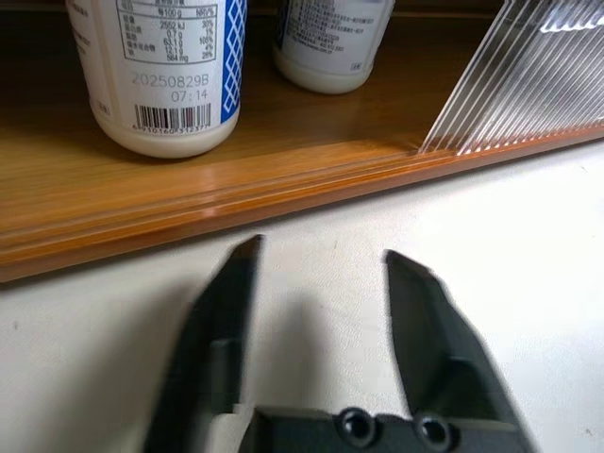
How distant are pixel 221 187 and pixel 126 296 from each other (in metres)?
0.052

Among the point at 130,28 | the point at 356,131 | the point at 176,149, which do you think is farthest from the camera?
the point at 356,131

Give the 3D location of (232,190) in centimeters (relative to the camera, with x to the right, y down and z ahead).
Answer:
(-2.7, -1.4, 14.4)

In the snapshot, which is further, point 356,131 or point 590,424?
point 356,131

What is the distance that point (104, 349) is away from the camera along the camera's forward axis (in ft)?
0.380

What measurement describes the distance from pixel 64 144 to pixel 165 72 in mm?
56

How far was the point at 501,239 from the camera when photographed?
191 millimetres

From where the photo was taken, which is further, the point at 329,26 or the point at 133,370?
the point at 329,26

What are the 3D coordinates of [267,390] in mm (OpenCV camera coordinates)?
(-11, 53, 119)

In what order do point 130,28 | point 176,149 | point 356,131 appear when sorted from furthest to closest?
point 356,131 → point 176,149 → point 130,28

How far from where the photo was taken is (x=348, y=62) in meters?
0.192

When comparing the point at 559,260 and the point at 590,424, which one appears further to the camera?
the point at 559,260

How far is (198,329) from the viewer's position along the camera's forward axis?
75 millimetres

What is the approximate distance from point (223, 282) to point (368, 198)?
11.4cm

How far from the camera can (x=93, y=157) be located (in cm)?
14.1

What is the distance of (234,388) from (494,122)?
17.1 centimetres

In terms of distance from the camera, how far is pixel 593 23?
0.151m

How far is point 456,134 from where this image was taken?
0.597 ft

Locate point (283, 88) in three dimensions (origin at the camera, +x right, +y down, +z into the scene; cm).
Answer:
(-1.0, -7.7, 20.6)

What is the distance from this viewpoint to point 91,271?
0.132 m

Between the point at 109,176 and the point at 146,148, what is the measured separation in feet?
0.055

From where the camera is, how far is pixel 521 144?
0.675 ft

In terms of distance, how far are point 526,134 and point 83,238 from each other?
21.9 cm
